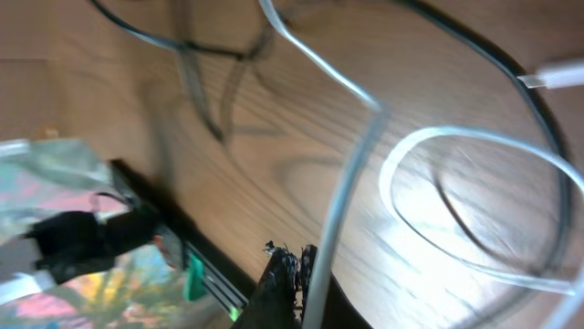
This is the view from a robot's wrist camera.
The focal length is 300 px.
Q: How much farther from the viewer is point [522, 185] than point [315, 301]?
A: 9.1 cm
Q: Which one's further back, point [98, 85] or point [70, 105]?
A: point [70, 105]
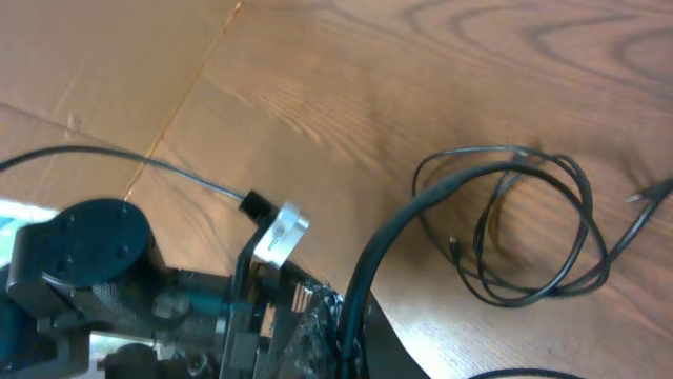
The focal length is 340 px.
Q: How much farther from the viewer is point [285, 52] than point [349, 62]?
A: 11.7 cm
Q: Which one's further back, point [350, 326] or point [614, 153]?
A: point [614, 153]
